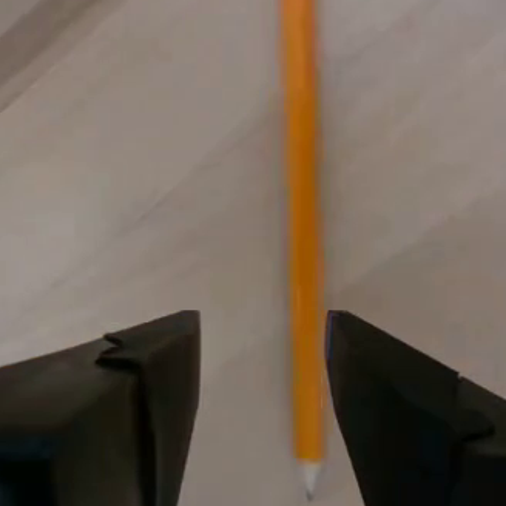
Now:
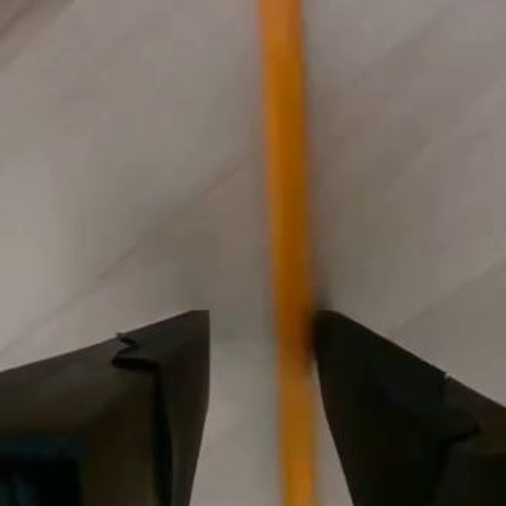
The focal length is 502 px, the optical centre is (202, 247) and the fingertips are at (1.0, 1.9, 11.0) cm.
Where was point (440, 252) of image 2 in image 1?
[425, 192]
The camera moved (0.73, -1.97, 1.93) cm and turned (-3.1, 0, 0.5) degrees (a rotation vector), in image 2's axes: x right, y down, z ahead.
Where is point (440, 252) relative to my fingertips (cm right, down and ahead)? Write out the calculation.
Same point in image 1: (425, 192)
Lens distortion: small
With the camera's turn undone = (425, 192) rotated by (3.1, 0, -0.5) degrees = (426, 162)
Disparity in y = 162 - 252 = -90 px
Pixels from centre = 162 - 247 = -85 px
Depth = (focal length × move down - pixels from centre × move ahead) / disparity = (502 × (-1.97) - (-85) × 1.93) / (-90) = (-988.94 - (-164.05)) / (-90) = -824.89 / (-90) = 9.2 cm
Right of the camera = (x - centre x) × depth / focal length = (440 - 202) × 9.2 / 502 = 4.4 cm
Down from the camera = (y - centre y) × depth / focal length = (252 - 247) × 9.2 / 502 = 0.1 cm
Offset = (right, down, depth) - fingertips = (4.4, 0.1, 9.2) - (1.0, 1.9, 11.0) = (3.4, -1.8, -1.8) cm
Between the fingers? no
